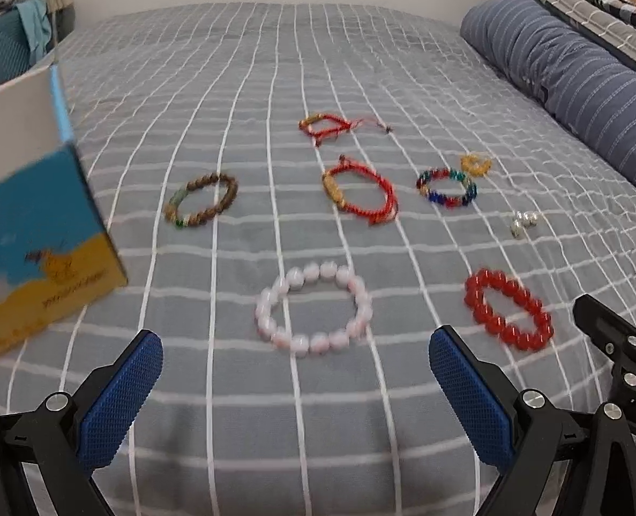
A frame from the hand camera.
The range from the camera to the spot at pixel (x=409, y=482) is 5.6 inches.
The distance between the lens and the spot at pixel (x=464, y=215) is 11.5 inches.
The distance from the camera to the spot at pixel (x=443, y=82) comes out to 24.1 inches.
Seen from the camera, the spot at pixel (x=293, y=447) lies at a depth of 6.0 inches.
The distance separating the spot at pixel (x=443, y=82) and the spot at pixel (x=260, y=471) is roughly 29.4 inches.
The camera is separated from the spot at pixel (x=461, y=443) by 6.1 inches.
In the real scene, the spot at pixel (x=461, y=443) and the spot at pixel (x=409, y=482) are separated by 1.5 inches, point to point.
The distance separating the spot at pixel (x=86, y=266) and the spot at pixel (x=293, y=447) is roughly 6.5 inches.
